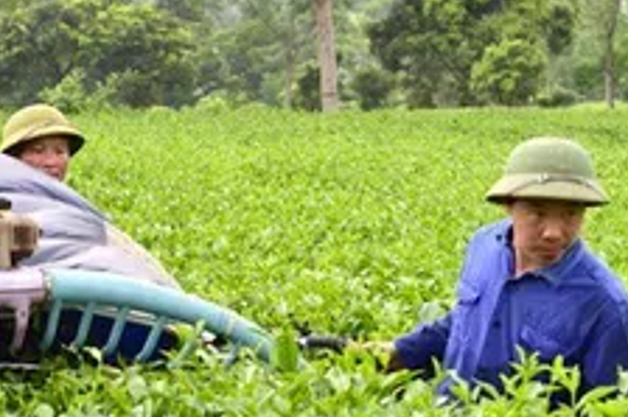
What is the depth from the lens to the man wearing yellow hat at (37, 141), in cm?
555.5
